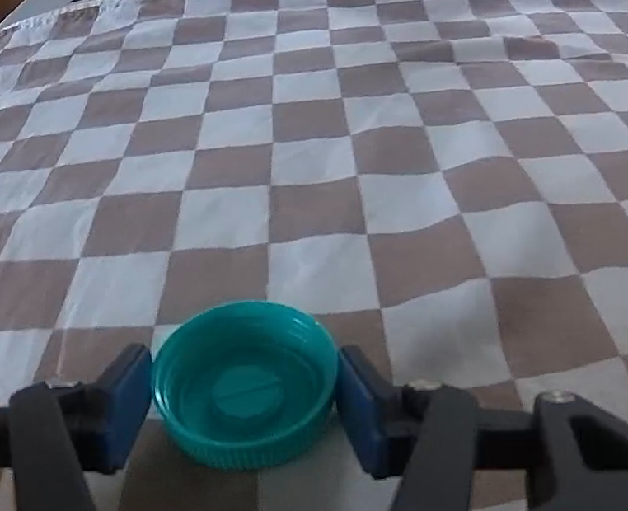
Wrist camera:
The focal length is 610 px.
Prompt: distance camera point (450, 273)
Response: 21.1 cm

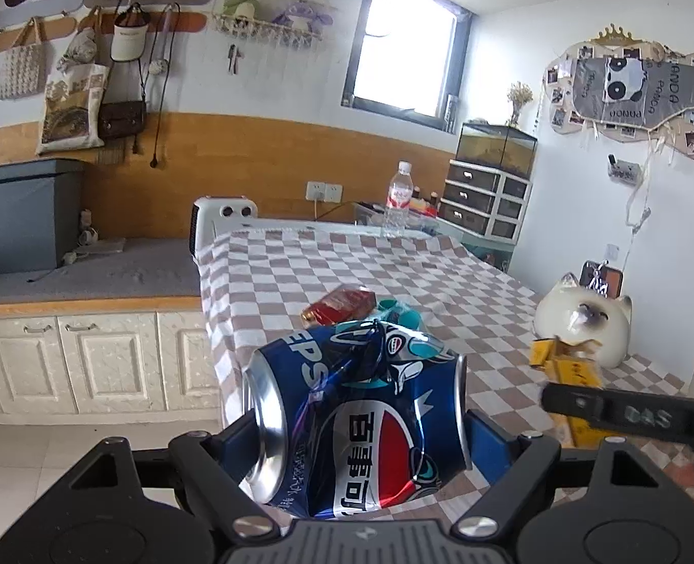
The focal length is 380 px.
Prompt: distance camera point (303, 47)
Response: 143.2 cm

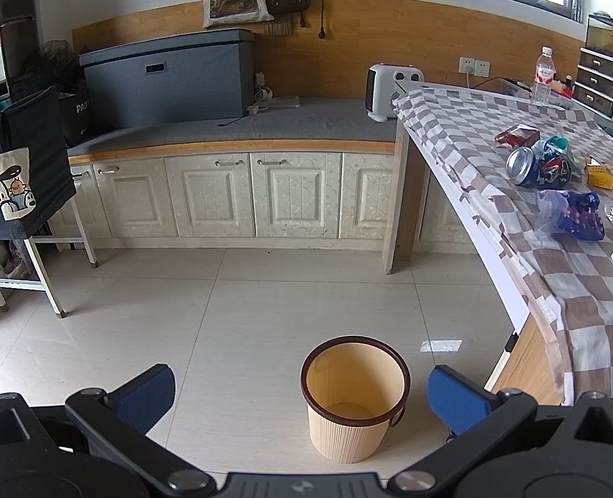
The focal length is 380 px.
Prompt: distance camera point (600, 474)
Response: 4.7 cm

